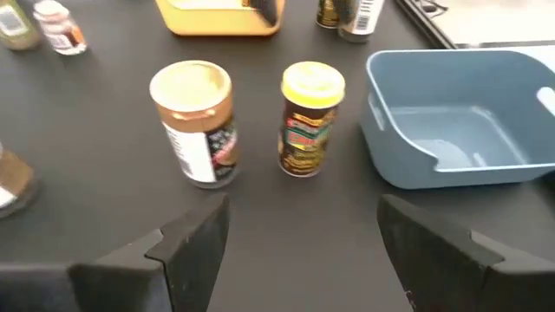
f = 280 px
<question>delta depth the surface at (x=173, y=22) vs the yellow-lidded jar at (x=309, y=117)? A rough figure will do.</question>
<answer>Looks like 0.19 m.</answer>
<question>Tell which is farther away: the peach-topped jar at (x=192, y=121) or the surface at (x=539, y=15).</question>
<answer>The surface at (x=539, y=15), it's more distant.</answer>
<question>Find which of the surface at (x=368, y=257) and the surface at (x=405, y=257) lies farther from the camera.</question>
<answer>The surface at (x=368, y=257) sits farther back.</answer>
